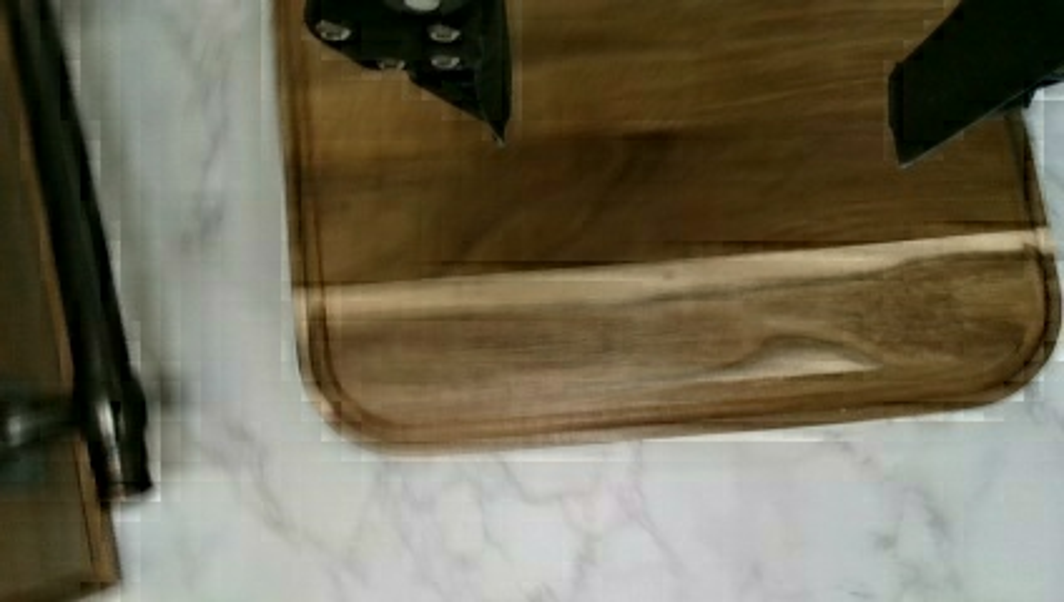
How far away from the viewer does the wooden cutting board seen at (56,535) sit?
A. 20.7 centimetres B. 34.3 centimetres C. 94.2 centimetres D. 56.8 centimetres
B
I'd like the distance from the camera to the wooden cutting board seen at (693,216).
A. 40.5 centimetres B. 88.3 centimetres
A
